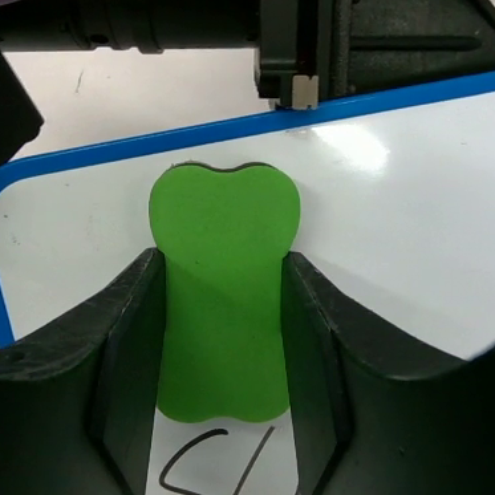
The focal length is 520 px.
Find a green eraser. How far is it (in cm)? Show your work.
Position in the image: (222, 223)
Endpoints: (224, 171), (224, 416)
Size in the image = 416 - 171 = 245 px
Actual size ≈ 6.5 cm
Depth = focal length · actual size / size in the image = 520 · 6.5 / 245 = 13.8 cm
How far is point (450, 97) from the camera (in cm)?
15.0
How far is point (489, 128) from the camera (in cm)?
15.1
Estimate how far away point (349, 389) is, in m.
0.060
